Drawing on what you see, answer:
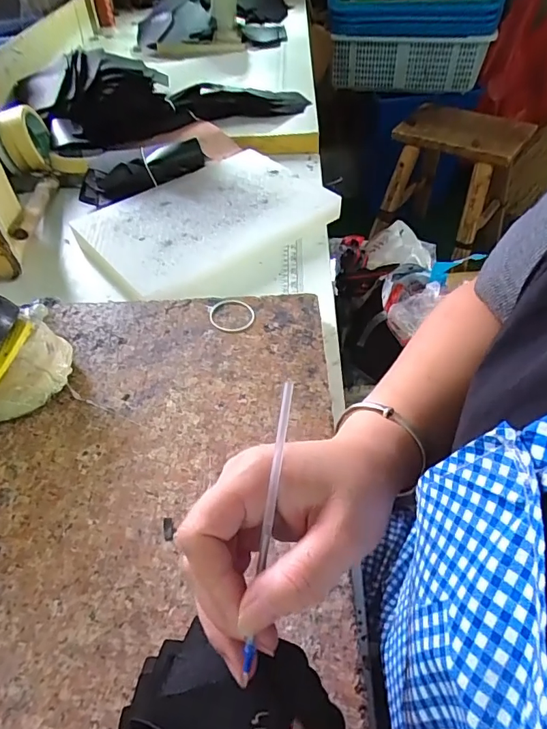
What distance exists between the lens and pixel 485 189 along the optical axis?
134.0 centimetres

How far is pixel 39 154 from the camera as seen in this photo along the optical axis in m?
0.662

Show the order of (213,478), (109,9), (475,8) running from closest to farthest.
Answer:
(213,478), (109,9), (475,8)

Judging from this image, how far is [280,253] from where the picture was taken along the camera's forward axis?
1.882 ft

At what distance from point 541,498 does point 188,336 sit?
35.6 centimetres

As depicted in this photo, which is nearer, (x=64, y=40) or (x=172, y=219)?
(x=172, y=219)

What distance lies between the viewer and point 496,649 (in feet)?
0.456

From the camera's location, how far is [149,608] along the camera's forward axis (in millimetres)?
297

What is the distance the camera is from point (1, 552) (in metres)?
0.321

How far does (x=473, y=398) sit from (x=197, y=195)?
0.506 m

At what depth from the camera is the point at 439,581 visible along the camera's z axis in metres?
0.166

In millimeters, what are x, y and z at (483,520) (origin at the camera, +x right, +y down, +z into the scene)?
(71, 53, 158)

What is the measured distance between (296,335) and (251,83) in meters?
0.706

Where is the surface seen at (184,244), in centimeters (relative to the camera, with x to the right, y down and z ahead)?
(-10.4, -14.0, 54.7)

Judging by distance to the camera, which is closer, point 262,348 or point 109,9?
point 262,348

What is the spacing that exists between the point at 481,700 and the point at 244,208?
0.552 metres

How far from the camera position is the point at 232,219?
57.9 centimetres

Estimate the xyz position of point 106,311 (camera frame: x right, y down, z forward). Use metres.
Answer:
(-0.170, -0.055, 0.476)

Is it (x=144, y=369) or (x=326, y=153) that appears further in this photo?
(x=326, y=153)

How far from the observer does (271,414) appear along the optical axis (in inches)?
15.39

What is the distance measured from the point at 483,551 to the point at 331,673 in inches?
6.79

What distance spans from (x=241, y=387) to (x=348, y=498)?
217mm

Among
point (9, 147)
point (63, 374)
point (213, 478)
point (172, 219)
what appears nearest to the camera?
point (213, 478)
